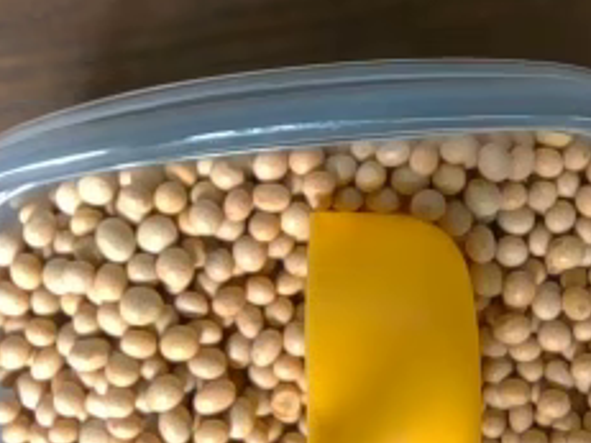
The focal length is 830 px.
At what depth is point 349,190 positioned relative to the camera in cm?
15.9

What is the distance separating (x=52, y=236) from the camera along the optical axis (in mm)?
164

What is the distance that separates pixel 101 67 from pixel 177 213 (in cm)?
6.9

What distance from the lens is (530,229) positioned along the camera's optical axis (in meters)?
0.16

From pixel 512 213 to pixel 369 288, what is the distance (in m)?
0.03

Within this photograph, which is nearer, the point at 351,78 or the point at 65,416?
the point at 351,78

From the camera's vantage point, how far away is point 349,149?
15.6 centimetres

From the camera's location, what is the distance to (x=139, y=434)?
16.7 centimetres

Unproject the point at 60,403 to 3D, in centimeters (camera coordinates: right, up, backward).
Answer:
(-4.7, -3.6, -16.7)

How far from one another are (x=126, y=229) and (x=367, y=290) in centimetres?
4.9

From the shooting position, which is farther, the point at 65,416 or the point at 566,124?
the point at 65,416

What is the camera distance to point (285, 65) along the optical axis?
209 millimetres

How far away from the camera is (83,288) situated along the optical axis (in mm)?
163

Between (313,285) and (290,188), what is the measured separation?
0.02 meters

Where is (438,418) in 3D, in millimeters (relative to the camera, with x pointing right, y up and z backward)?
(26, -35, -148)

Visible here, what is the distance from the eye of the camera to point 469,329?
15.1 cm

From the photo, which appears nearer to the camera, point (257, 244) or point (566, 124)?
point (566, 124)

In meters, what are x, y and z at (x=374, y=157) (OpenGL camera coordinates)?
(0.015, 0.012, -0.156)

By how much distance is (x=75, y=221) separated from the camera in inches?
6.39

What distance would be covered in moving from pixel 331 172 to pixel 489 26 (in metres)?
0.07
